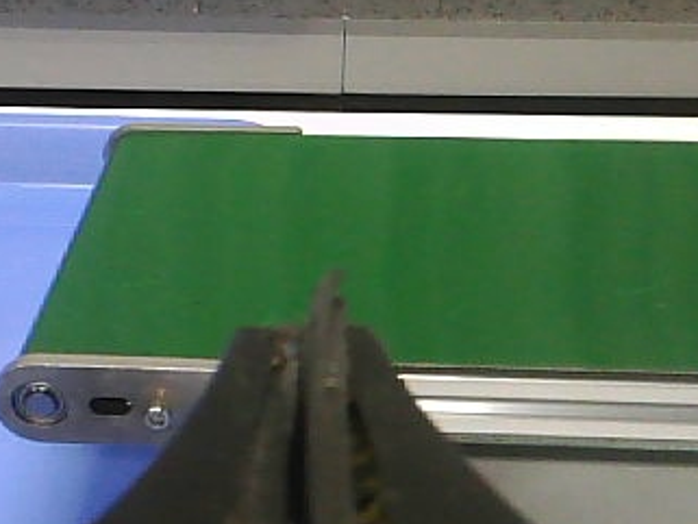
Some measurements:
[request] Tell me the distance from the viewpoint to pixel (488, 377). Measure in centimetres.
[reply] 30.7 centimetres
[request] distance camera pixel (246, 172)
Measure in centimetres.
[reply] 40.6 centimetres
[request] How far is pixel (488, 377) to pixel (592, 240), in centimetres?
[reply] 8.8 centimetres
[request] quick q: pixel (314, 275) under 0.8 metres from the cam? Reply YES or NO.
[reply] YES
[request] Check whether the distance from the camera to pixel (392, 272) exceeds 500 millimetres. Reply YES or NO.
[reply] NO
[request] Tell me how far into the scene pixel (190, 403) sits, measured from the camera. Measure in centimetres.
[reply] 30.4 centimetres
